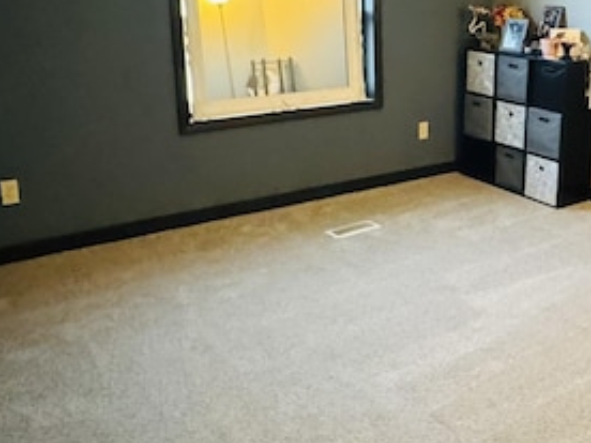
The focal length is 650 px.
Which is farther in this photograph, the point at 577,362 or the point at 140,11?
the point at 140,11

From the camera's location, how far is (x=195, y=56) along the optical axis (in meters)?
3.53

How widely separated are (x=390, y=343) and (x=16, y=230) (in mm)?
1882

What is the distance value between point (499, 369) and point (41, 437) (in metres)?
1.41

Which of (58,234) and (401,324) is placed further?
(58,234)

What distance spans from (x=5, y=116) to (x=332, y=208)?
5.48 ft

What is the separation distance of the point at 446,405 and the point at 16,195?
2212 millimetres

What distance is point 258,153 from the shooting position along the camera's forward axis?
3.77 m

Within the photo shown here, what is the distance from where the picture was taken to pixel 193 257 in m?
3.34

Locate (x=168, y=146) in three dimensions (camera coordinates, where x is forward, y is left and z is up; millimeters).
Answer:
(3548, 626, 403)

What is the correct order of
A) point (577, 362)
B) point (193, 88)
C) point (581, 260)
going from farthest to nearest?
point (193, 88) > point (581, 260) > point (577, 362)

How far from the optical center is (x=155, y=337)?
8.83 ft

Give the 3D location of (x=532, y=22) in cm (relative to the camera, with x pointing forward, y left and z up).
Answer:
(380, -148, 125)

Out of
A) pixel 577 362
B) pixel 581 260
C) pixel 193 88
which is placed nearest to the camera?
pixel 577 362

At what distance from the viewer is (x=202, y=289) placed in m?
3.02

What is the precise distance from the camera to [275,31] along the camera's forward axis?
377 cm

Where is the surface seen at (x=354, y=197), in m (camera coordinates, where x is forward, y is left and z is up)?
(4.01, -0.37, 0.15)

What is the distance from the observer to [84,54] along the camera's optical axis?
3.24 m

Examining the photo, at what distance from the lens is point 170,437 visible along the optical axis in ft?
7.05

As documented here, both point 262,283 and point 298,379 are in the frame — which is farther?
point 262,283

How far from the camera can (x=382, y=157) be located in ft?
13.5

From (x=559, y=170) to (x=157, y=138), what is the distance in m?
2.18

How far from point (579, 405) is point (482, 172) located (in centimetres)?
233
